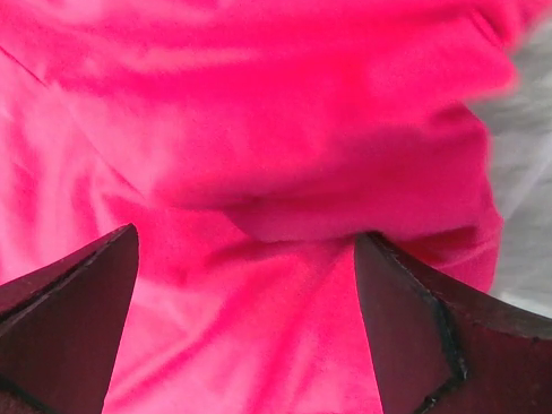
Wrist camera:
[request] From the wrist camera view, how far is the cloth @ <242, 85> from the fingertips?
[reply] 4.9 centimetres from the fingertips.
